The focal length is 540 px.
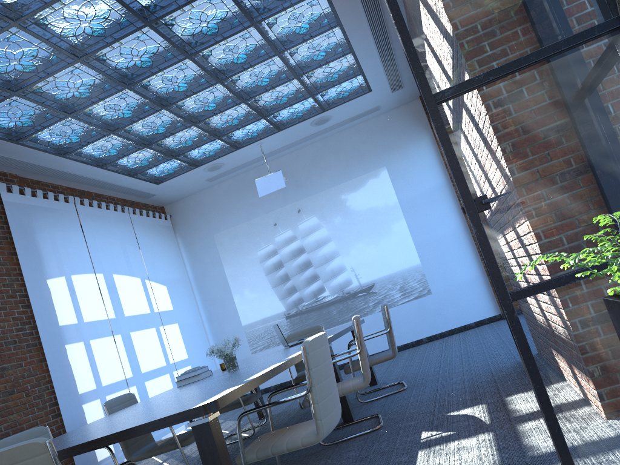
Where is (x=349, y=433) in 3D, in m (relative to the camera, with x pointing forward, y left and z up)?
(4.56, -0.34, -1.53)

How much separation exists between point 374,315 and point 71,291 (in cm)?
488

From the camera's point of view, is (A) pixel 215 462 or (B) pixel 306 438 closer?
(A) pixel 215 462

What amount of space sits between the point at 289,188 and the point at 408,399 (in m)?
5.52

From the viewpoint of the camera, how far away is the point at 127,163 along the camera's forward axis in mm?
7821

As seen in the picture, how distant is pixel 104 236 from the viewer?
8.14m

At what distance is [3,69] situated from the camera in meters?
4.82

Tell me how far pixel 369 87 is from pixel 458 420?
560cm

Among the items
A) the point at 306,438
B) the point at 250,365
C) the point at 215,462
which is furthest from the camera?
the point at 250,365

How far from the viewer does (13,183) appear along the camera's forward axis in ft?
22.4

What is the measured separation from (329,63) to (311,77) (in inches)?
13.8

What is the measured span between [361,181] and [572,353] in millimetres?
7663

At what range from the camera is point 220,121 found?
748cm

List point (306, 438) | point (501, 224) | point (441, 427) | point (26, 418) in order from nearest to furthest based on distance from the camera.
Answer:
point (501, 224) → point (306, 438) → point (441, 427) → point (26, 418)

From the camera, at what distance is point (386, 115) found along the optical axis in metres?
9.40

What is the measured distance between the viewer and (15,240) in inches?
252

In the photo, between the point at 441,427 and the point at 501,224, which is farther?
the point at 441,427

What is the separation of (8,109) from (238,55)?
243 centimetres

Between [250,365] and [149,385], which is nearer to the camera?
[250,365]

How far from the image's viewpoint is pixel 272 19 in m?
5.45

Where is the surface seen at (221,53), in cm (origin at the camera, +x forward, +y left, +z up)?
(577, 95, 215)

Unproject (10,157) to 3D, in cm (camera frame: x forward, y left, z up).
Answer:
(642, 358, 116)

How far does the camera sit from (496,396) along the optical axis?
4.13 m
